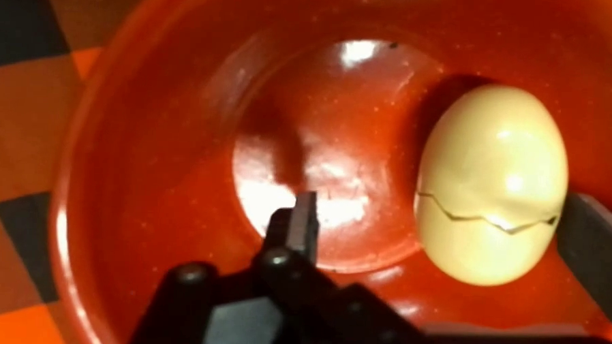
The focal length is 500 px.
How about the tan egg, does it exceed 0.09 metres across? Answer yes or no. -> No.
How far does the tan egg extend at its longest? -> Roughly 0.061 metres.
From the camera, how far is the tan egg? -> Roughly 0.140 metres.
depth from camera for the red bowl -> Roughly 0.122 metres.
